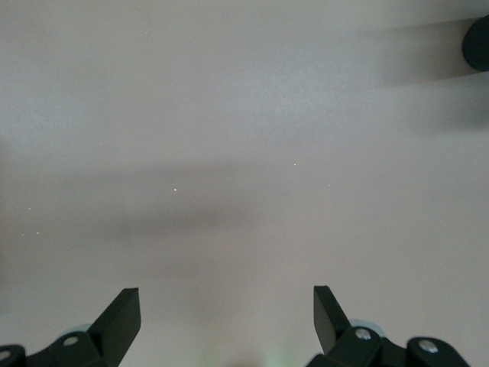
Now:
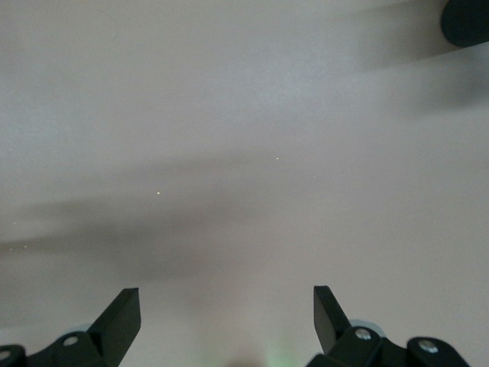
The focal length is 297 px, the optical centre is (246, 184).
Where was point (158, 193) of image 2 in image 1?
[175, 189]
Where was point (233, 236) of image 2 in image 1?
[245, 238]
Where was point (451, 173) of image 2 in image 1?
[462, 192]
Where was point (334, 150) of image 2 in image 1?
[351, 160]
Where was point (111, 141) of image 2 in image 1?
[133, 135]
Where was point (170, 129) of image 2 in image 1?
[193, 128]
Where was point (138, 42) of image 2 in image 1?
[170, 41]
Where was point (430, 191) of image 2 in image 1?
[441, 208]
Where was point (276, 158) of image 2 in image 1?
[294, 164]
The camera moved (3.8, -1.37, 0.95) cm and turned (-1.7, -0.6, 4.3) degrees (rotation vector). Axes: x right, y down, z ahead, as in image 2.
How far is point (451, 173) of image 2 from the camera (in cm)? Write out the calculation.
Same point in image 1: (462, 192)
Lens distortion: small
With the camera's turn undone = (462, 192) rotated by (1.7, 0.6, -4.3) degrees = (467, 167)
Parallax in x = 467 - 451 = 16 px
Pixels from centre = 467 - 246 = 221 px
Depth = (focal length * move right - pixels from centre * move ahead) / parallax = (297 * 3.8 - 221 * 0.95) / 16 = (1128.6 - 209.95) / 16 = 918.65 / 16 = 57.4 cm
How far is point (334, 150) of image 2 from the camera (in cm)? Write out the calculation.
Same point in image 1: (351, 160)
Lens distortion: small
With the camera's turn undone = (351, 160) rotated by (1.7, 0.6, -4.3) degrees = (352, 143)
Parallax in x = 352 - 334 = 18 px
Pixels from centre = 352 - 246 = 106 px
Depth = (focal length * move right - pixels from centre * move ahead) / parallax = (297 * 3.8 - 106 * 0.95) / 18 = (1128.6 - 100.7) / 18 = 1027.9 / 18 = 57.1 cm
